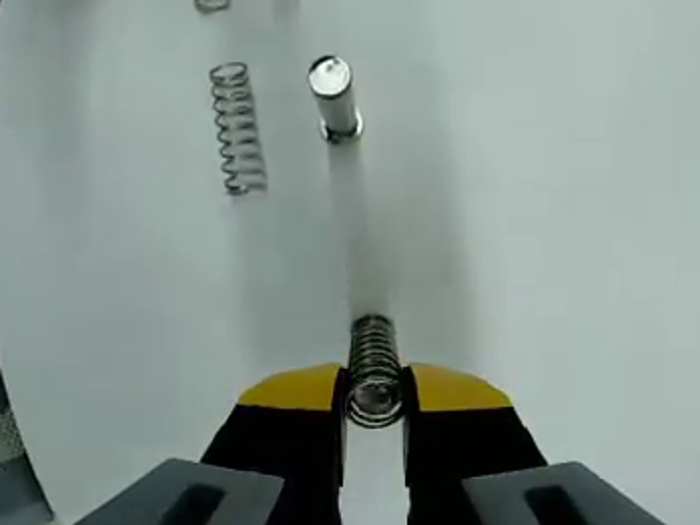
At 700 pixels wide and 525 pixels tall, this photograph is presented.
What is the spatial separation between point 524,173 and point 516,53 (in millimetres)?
52

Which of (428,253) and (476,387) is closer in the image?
(476,387)

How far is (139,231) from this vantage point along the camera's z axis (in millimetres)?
161

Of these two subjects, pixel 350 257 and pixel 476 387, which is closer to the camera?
pixel 476 387

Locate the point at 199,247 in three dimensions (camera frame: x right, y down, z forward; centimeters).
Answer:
(-5.9, -0.5, 16.1)

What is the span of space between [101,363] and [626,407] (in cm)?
23.7

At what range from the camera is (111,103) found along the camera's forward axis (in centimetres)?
15.8

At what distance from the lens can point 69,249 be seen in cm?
16.3

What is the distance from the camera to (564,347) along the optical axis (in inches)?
6.25

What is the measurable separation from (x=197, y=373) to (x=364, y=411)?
0.265ft

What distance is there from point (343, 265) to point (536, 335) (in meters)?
0.082

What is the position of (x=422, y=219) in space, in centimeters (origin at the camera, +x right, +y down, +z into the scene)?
(2.7, -1.6, 15.7)

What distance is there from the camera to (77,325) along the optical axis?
0.165 meters

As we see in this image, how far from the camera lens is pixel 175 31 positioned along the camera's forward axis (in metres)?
0.155

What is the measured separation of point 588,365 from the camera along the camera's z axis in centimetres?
15.9

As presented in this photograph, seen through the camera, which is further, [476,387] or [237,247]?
[237,247]

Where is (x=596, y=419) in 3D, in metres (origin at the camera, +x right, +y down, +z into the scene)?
(0.109, 0.076, 0.161)

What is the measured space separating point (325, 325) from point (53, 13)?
0.696 ft

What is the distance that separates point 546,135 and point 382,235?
0.258 ft

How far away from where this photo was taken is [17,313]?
16.7 cm

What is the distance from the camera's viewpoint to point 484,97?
0.504 ft
